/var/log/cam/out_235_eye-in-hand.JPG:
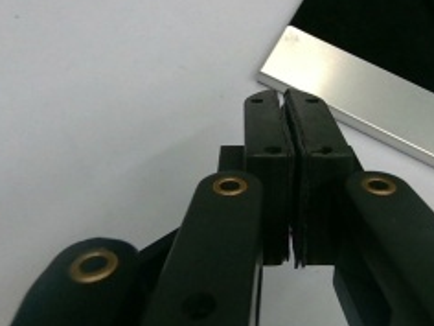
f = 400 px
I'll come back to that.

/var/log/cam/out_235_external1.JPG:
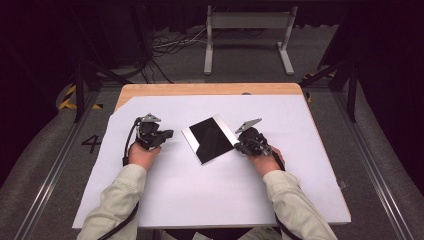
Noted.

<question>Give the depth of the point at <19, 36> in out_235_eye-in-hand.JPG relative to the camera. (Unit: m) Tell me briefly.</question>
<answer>Estimated at 0.155 m.</answer>
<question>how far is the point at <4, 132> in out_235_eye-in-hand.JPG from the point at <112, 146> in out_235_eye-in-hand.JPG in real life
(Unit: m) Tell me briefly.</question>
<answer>Looks like 0.035 m.</answer>
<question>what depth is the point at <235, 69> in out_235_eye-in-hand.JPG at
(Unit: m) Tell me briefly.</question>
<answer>Its depth is about 0.159 m.</answer>
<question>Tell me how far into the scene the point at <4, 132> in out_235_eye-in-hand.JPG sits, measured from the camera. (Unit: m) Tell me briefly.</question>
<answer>0.137 m, roughly.</answer>
